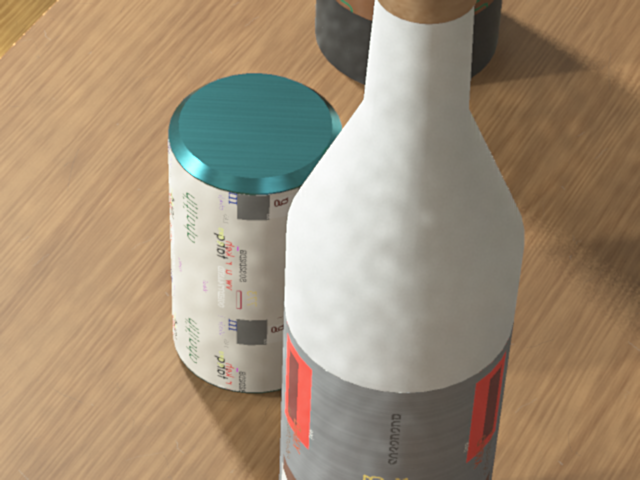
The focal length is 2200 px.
(1) If I'm looking through this camera, how far away is point 266,409? Tell me briefly.
Solution: Approximately 35.0 inches.
(2) Is point 295,343 nearer the camera than point 241,323, or is it the reverse? Tell me briefly.
Solution: Point 295,343 is closer.
(3) Determine whether point 388,387 is positioned farther from the camera than the can at 238,220. Write 1 for yes and 0 for no.
Solution: 0
(4) Estimate the camera's range to point 513,441. Tell me briefly.
Solution: I'd say 34.7 inches.
(5) How distant is point 388,387 from the can at 238,220? Tell me briefly.
Solution: About 5.5 inches, straight-line.
(6) what's the real distance point 295,343 to point 34,83
Tell me briefly.
Solution: Just about 13.6 inches.
(7) I want to know how far point 241,323 is from point 266,409. Tell me briefly.
Solution: Straight line: 1.9 inches.
(8) I want to know how far point 34,83 is from the camera. Tell me briefly.
Solution: It's 40.2 inches away.
